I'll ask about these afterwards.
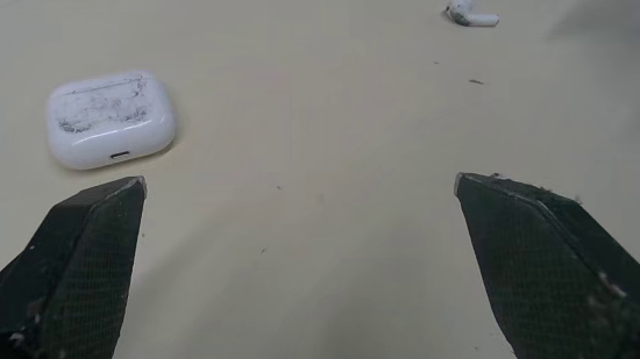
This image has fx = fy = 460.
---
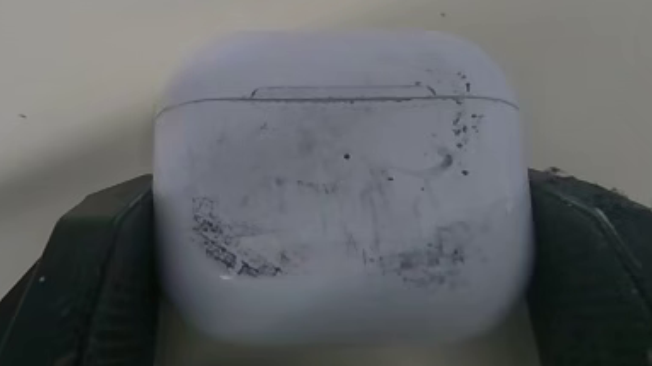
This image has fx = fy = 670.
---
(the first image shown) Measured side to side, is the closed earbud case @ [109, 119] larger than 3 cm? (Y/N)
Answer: Y
